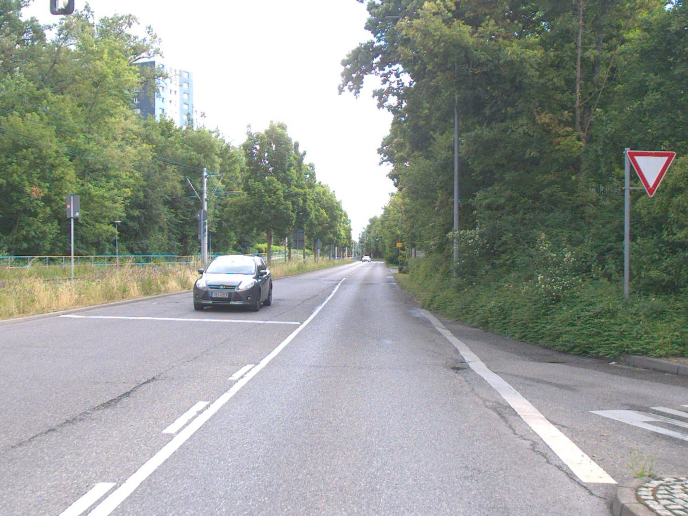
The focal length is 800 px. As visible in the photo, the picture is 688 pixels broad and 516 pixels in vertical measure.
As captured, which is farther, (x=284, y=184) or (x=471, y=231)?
(x=284, y=184)

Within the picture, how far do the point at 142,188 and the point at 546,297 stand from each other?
2336 inches

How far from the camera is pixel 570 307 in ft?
48.3

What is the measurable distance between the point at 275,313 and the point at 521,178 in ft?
24.4

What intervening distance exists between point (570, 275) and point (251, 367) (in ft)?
23.5

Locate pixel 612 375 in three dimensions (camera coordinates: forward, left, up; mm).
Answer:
(11366, -3764, -1572)

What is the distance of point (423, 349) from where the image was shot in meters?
13.8

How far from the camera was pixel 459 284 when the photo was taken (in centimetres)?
2143

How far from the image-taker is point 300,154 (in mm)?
69937

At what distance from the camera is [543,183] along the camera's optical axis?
20.1 m

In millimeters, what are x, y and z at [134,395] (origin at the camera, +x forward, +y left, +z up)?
(8785, 2317, -1445)

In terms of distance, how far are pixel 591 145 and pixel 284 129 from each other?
43.2m

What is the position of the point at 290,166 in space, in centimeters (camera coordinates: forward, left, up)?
(5883, 397, 643)

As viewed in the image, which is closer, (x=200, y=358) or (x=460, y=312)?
(x=200, y=358)

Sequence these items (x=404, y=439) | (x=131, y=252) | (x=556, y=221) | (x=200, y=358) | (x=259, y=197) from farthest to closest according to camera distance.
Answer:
(x=131, y=252) → (x=259, y=197) → (x=556, y=221) → (x=200, y=358) → (x=404, y=439)

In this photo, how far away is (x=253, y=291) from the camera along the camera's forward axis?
21.5m

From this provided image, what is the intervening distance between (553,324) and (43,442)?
1043 cm

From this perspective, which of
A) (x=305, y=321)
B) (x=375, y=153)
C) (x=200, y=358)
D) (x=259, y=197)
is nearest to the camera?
(x=200, y=358)

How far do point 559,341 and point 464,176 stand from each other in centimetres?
1135

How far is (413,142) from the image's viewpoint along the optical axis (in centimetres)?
2705

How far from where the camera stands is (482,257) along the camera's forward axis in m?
22.4

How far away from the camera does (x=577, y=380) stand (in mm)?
10610

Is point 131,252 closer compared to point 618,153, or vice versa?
point 618,153
